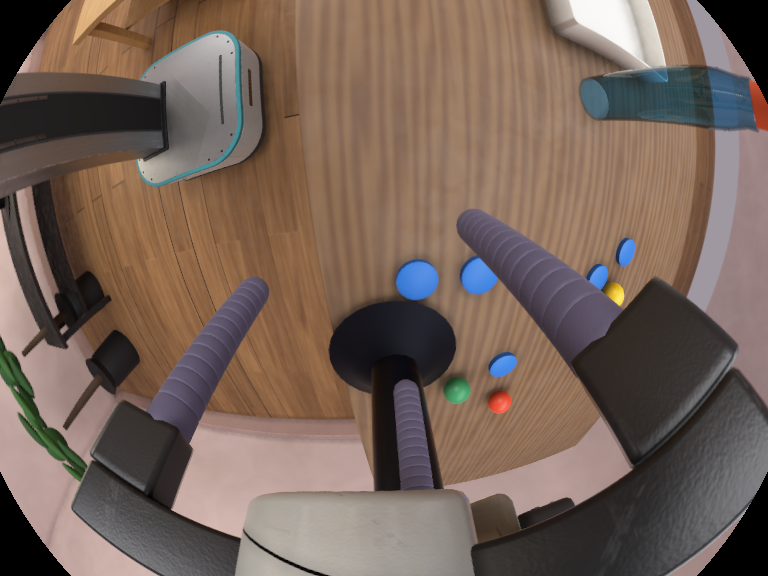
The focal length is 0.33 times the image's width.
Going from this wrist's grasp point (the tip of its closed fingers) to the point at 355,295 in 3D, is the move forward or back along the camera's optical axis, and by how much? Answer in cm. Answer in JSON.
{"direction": "forward", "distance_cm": 13.5}

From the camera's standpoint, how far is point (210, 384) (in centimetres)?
6.8

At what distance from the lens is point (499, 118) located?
0.633ft

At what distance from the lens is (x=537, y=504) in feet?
2.952

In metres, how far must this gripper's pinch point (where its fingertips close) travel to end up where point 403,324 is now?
0.140

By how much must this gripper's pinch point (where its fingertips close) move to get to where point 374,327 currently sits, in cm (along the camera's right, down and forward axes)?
(-0.6, 3.2, 13.5)

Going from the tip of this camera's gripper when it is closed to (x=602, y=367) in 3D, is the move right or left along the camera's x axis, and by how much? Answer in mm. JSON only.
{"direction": "right", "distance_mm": 40}

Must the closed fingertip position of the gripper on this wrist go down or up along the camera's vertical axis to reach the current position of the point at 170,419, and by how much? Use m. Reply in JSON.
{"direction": "down", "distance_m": 0.026}

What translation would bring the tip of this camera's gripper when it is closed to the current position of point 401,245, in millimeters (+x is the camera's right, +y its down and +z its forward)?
(22, -53, 112)

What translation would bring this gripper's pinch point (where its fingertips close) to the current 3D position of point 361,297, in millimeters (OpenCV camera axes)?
(-20, 0, 137)

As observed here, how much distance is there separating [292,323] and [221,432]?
1250 mm

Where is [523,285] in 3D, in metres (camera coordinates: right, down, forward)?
(0.035, -0.001, 0.058)

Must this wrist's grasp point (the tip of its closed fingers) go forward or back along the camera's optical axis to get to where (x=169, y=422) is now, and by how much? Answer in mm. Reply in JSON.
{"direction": "back", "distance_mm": 94}

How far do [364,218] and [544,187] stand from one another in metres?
0.198

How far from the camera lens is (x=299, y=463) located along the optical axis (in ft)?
4.315

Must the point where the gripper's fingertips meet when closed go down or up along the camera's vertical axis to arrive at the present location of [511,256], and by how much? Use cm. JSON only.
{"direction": "up", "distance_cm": 2.0}

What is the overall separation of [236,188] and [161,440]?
1.092 m

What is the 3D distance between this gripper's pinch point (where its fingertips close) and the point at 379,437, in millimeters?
127

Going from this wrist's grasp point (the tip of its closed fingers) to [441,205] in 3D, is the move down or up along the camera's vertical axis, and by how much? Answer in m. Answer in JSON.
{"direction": "up", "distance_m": 0.090}

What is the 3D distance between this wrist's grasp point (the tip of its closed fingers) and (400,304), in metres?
0.134
